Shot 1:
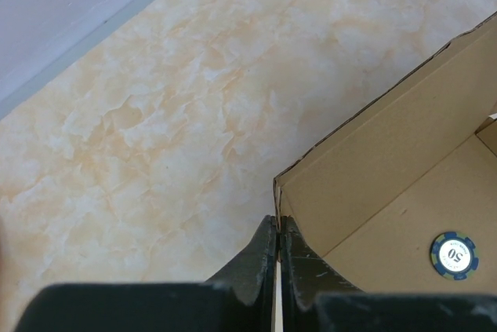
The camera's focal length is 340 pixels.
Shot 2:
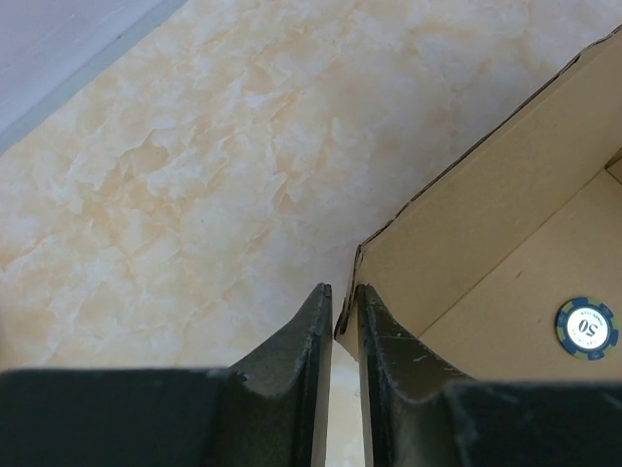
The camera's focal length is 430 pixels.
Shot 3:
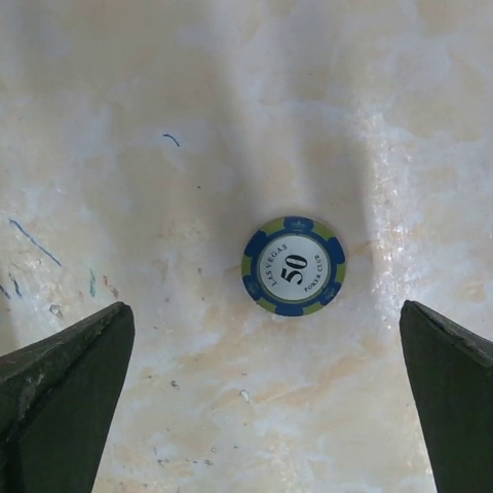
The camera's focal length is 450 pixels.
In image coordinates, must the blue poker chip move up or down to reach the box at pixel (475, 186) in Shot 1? Up
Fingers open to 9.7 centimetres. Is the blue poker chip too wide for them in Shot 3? No
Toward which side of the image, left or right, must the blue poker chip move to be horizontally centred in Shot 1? Left
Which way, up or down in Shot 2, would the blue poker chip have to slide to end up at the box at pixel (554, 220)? Up
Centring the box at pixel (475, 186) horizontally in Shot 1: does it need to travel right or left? Left
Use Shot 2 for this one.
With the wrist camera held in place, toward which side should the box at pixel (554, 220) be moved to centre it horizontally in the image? Left
